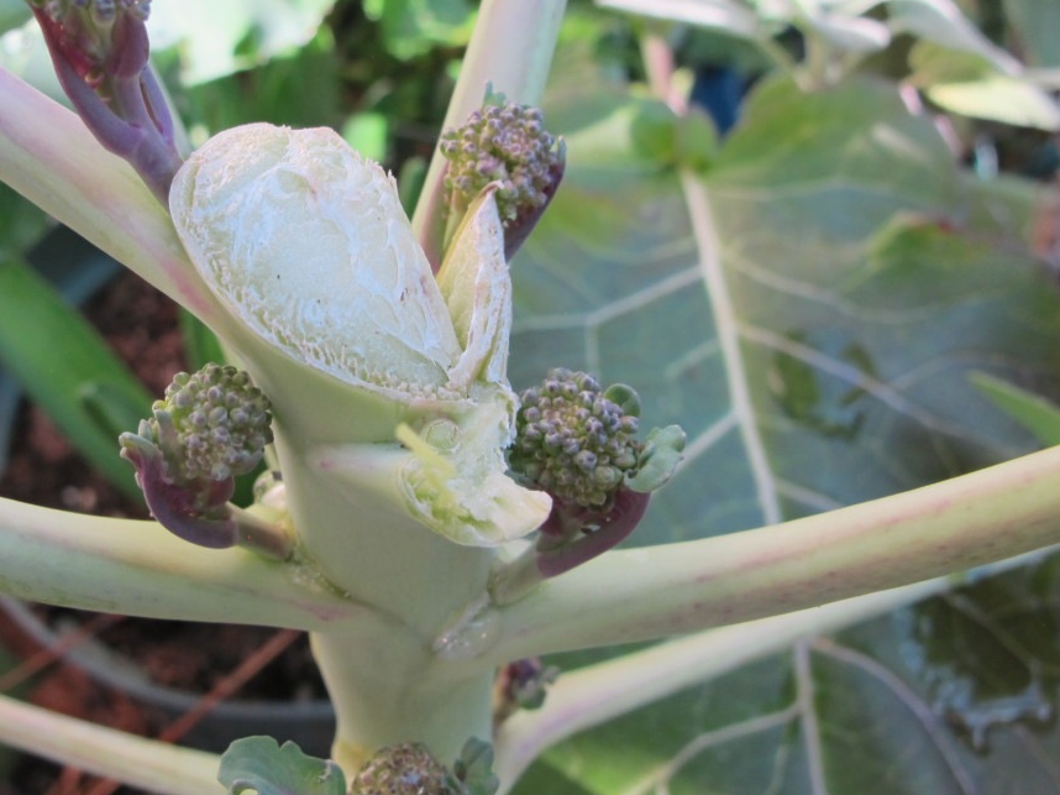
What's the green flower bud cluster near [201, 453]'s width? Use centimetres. 2.2
